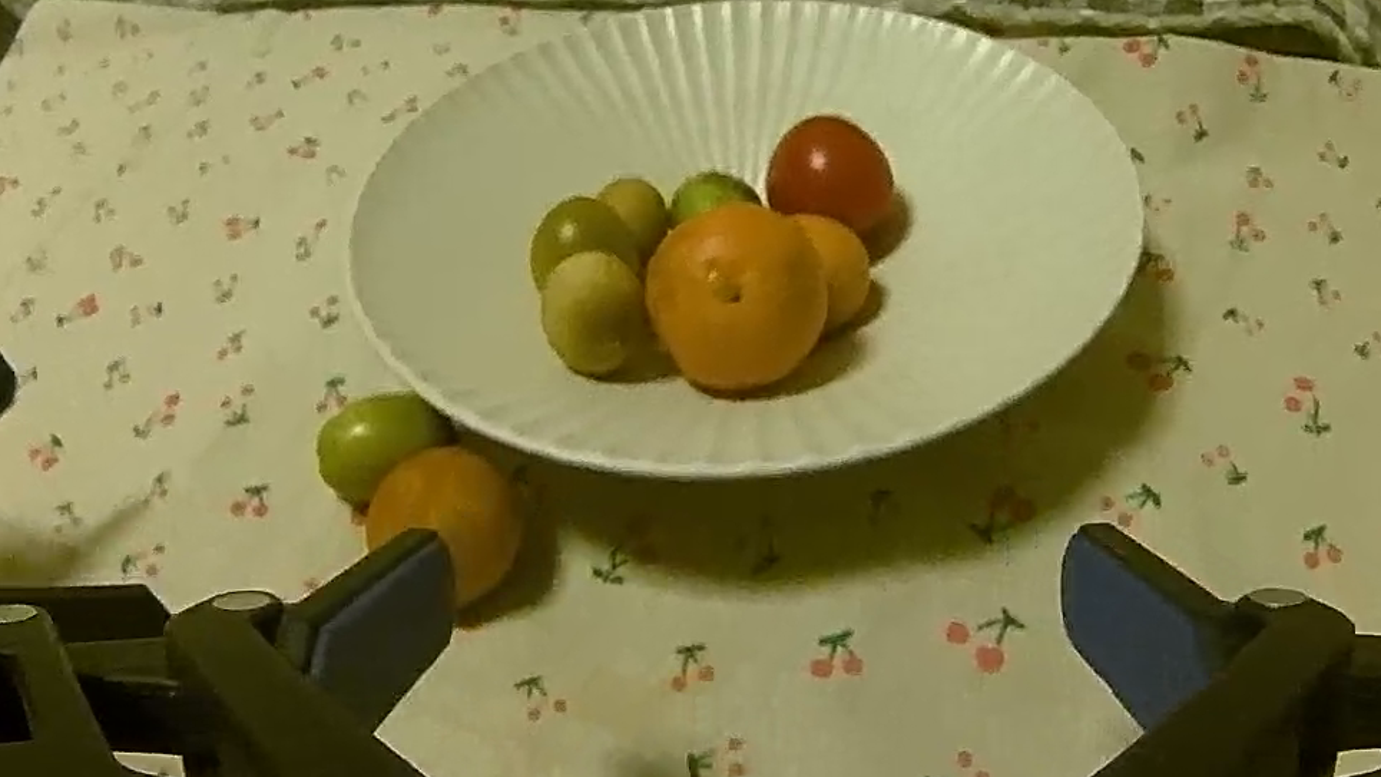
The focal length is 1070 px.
- Suppose the frame gets spun around a half turn. Would the red tomato at pixel (827, 169) then be to the left or right of the pale round fruit at pixel (588, 306)?
- Left
- Which appears later when sweeping across the photo from left to right, the pale round fruit at pixel (588, 306) or the red tomato at pixel (827, 169)?
- The red tomato
